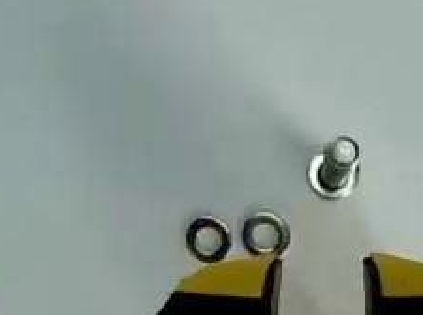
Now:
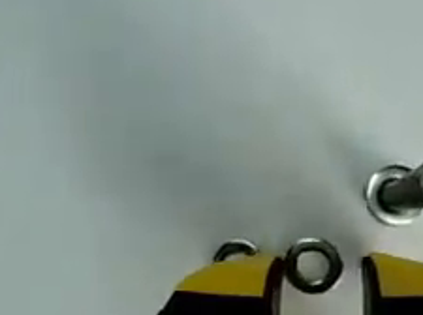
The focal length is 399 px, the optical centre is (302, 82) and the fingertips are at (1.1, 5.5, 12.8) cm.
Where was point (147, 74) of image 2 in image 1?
[128, 84]
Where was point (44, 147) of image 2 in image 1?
[40, 151]
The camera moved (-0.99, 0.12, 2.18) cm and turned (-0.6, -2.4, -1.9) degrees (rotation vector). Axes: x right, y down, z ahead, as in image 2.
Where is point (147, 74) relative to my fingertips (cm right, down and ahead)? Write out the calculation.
Same point in image 1: (128, 84)
Lens distortion: too large to triangulate
Estimated depth ≈ 14.6 cm
Right of the camera ≈ -6.0 cm
Down from the camera ≈ -0.3 cm
From the fingertips = (right, down, depth) - fingertips = (-6.0, -0.3, 14.6) - (1.1, 5.5, 12.8) = (-7.1, -5.8, 1.8) cm
Is that point where the fingertips would close? no
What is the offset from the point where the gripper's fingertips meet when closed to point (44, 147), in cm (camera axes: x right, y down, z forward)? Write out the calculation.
Same point in image 1: (40, 151)
Lens distortion: too large to triangulate
Estimated depth ≈ 13.8 cm
Right of the camera ≈ -10.7 cm
Down from the camera ≈ 2.7 cm
From the fingertips = (right, down, depth) - fingertips = (-10.7, 2.7, 13.8) - (1.1, 5.5, 12.8) = (-11.8, -2.8, 1.0) cm
Is that point where the fingertips would close? no
